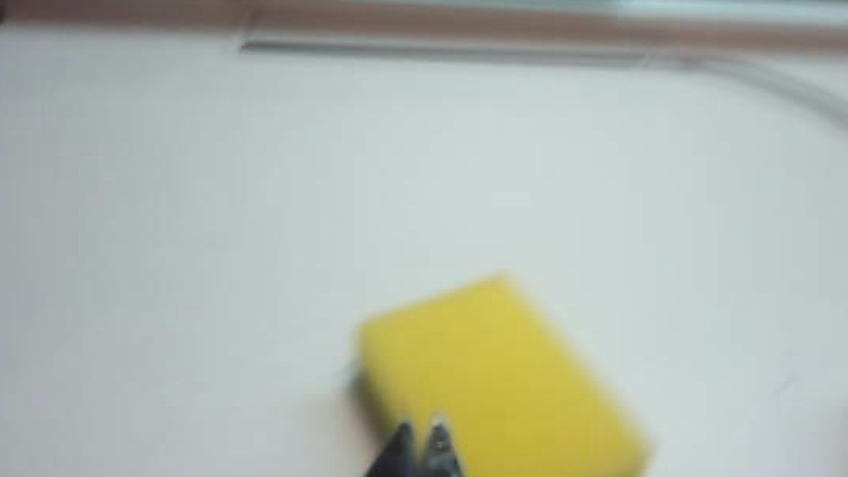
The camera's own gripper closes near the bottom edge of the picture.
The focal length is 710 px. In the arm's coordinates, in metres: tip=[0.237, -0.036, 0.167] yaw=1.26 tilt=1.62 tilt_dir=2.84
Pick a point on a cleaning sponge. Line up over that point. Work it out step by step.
Cleaning sponge: pixel (503, 405)
Going straight down, the gripper lands: below the image
Gap right in the image ≈ 0.025 m
Gap up in the image ≈ 0.122 m
Image right, in the arm's axes = (cos(yaw), sin(yaw)) = (cos(1.26), sin(1.26)) = (0.306, 0.952)
Image up, in the arm's axes = (-sin(yaw), cos(yaw)) = (-0.952, 0.306)
Move = gap right × image right + gap up × image up = 0.025 × (0.306, 0.952) + 0.122 × (-0.952, 0.306) = (-0.108, 0.061) m
Goal = tip + move = (0.237, -0.036) + (-0.108, 0.061) = (0.129, 0.025) m
Length of the move = √((-0.108)² + 0.061²) = 0.124 m
Lined up already (within 0.02 m)? 0.124 ≥ 0.02, so no
